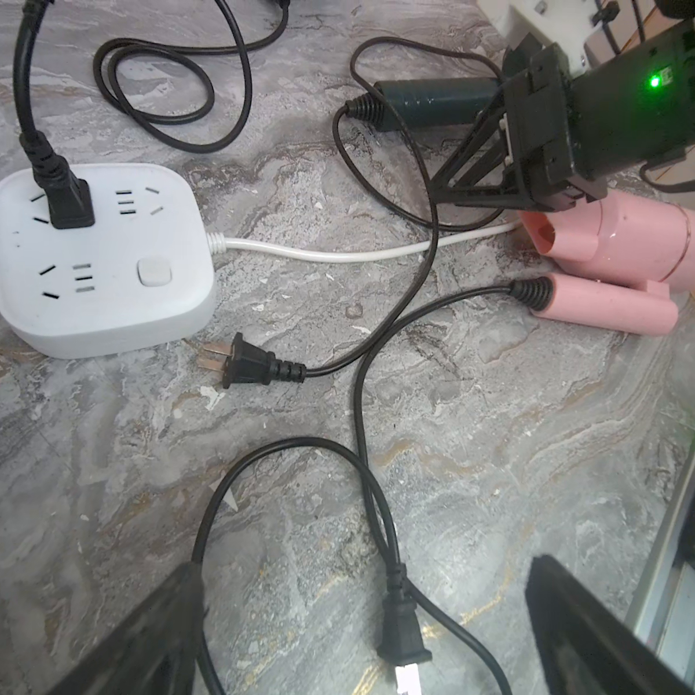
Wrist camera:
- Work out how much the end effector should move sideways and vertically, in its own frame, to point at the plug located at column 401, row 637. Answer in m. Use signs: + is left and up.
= (-0.016, -0.100)
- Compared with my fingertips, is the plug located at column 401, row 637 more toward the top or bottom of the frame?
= bottom
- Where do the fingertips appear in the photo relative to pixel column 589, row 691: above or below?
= above
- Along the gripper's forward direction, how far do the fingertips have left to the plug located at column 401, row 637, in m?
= 0.042
